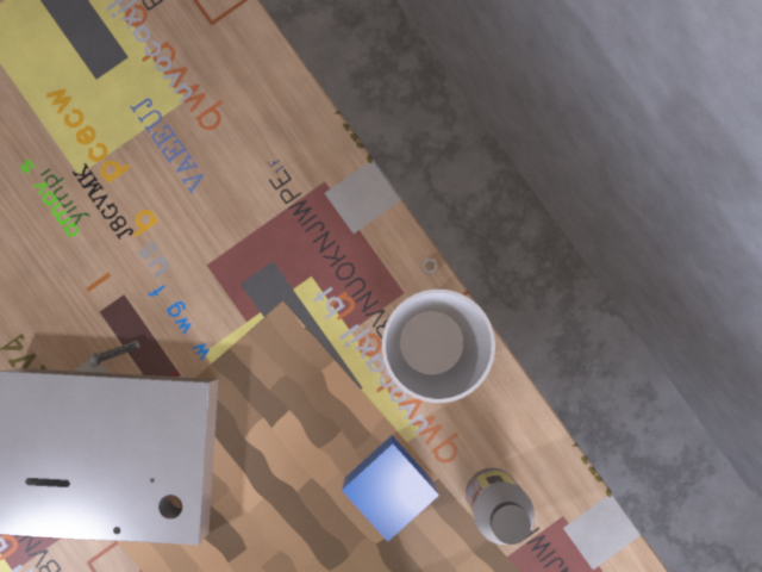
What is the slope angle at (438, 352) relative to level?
0 deg.

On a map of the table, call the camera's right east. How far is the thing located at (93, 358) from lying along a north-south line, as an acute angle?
70 deg.

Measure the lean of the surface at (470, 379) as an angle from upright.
9 deg.

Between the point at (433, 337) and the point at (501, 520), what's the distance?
18.1 cm.

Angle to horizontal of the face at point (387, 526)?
0 deg.

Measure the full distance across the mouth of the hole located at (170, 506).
2.1 cm.

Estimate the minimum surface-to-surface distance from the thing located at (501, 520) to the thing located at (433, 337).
7.9 cm.

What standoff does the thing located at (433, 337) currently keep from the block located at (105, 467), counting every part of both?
15.6 cm.

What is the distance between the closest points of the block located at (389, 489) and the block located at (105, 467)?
11.9 cm.

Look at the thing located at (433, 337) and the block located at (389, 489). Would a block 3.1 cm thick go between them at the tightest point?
Yes.

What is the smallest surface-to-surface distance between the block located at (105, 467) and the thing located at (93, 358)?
0.5 cm.

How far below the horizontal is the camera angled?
88 deg.

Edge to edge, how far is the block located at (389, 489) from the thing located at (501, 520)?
2.9 cm.

